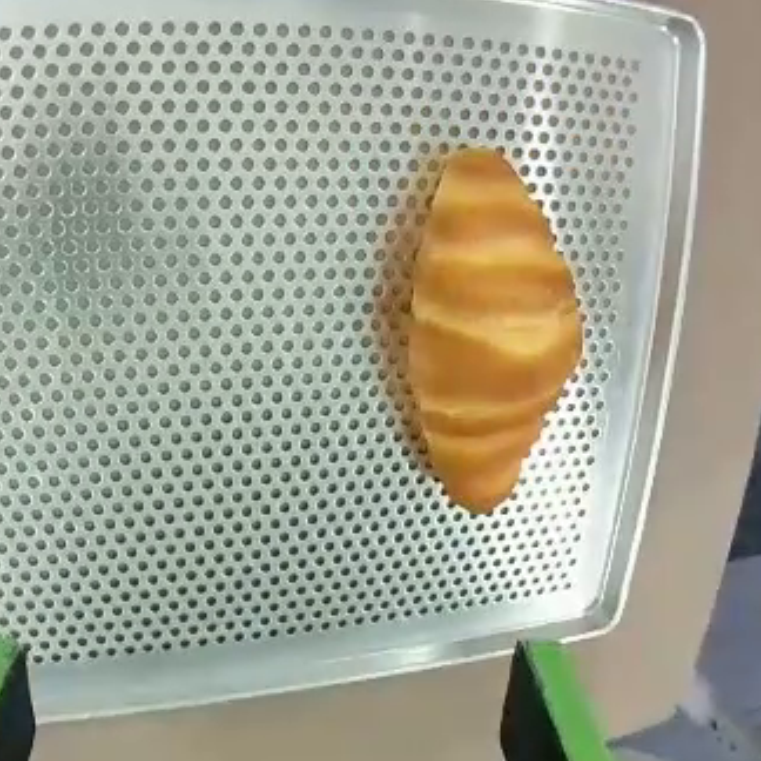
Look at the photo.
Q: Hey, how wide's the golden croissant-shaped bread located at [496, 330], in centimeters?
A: 6 cm
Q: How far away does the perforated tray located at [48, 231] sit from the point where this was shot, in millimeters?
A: 292 mm
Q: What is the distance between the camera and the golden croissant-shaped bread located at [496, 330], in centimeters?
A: 29 cm
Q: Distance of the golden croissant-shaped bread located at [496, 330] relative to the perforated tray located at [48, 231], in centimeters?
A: 16 cm
